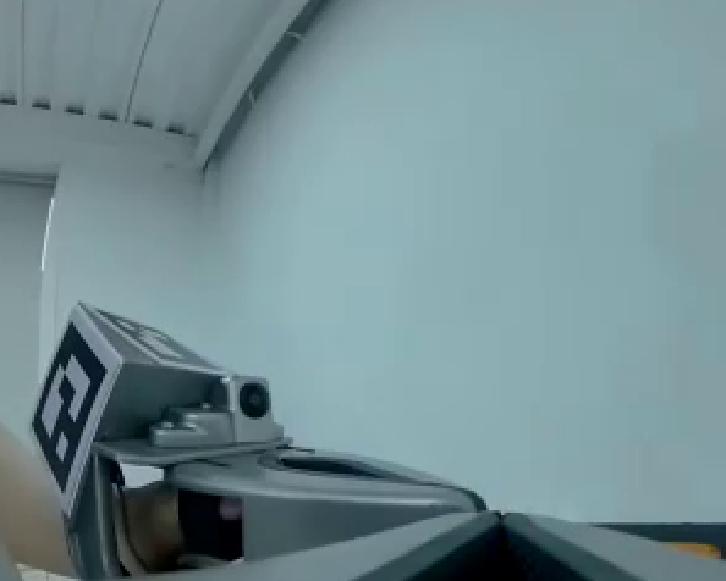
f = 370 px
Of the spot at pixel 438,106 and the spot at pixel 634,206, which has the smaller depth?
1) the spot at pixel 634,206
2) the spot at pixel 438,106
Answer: 1) the spot at pixel 634,206
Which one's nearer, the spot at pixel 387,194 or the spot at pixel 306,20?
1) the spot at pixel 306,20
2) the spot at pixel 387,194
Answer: 2) the spot at pixel 387,194
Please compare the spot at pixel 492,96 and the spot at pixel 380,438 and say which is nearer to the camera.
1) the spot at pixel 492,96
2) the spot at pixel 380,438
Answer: 1) the spot at pixel 492,96
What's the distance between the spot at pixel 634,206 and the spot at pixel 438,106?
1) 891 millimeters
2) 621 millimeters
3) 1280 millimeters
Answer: 2) 621 millimeters
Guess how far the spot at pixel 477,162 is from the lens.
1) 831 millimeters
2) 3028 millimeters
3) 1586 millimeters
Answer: 1) 831 millimeters
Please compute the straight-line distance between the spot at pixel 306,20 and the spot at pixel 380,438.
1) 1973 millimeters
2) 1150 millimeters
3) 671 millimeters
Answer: 1) 1973 millimeters
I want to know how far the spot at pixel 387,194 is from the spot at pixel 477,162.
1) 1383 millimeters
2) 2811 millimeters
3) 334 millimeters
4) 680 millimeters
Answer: 3) 334 millimeters
